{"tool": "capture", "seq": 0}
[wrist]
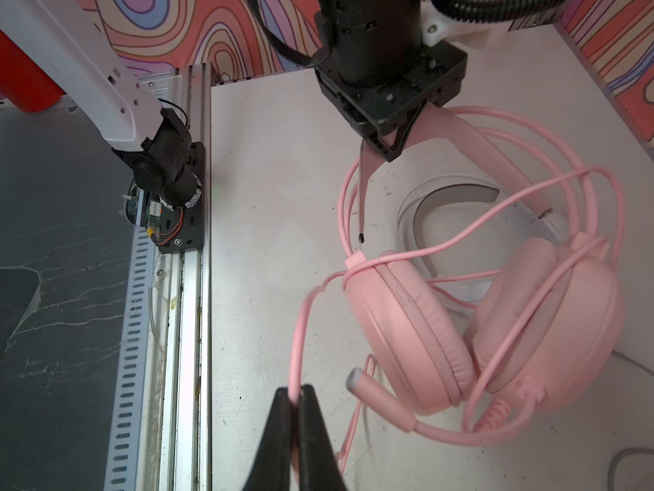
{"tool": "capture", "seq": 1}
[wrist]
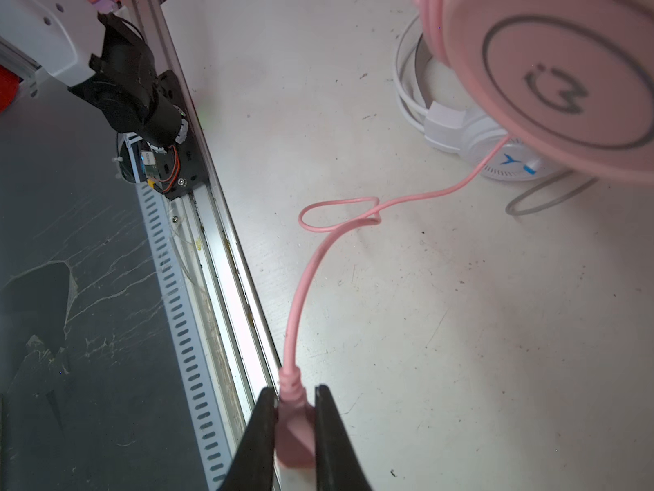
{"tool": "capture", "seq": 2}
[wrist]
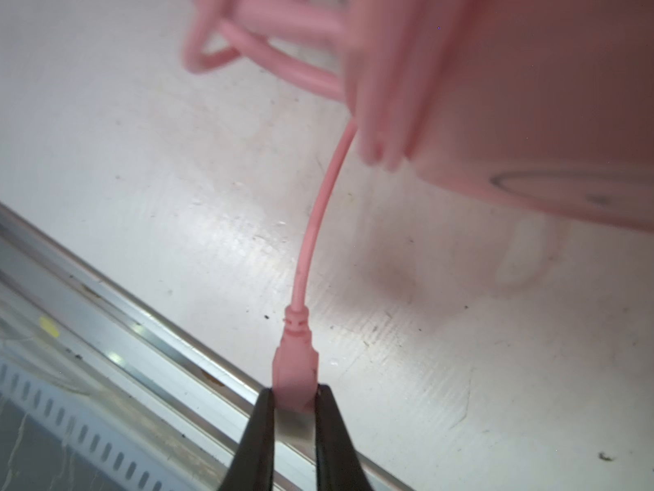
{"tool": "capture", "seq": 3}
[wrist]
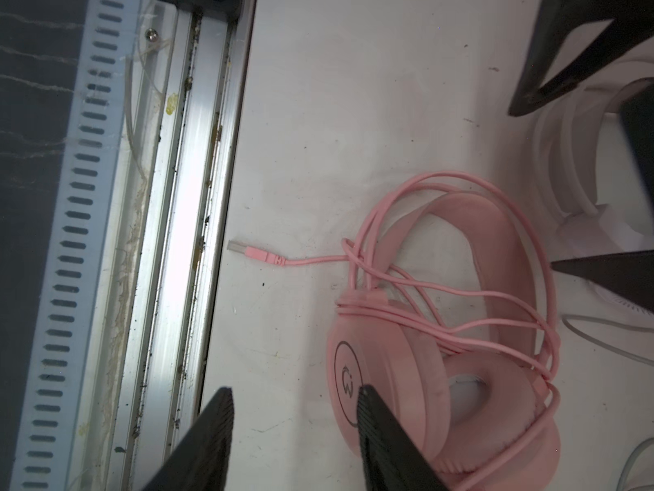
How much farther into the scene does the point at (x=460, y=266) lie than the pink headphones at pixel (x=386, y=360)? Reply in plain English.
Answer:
Roughly 4.7 inches.
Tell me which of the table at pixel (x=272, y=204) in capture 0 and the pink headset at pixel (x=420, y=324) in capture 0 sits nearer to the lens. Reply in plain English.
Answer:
That's the pink headset.
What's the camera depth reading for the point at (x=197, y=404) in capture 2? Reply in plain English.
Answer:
The depth is 6.8 inches.
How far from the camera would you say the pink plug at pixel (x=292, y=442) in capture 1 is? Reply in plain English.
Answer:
Somewhere near 2.7 inches.
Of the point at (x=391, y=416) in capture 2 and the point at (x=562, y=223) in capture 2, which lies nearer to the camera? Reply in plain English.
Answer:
The point at (x=562, y=223) in capture 2, by the look of it.
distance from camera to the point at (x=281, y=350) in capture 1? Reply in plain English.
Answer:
I'd estimate 12.9 inches.
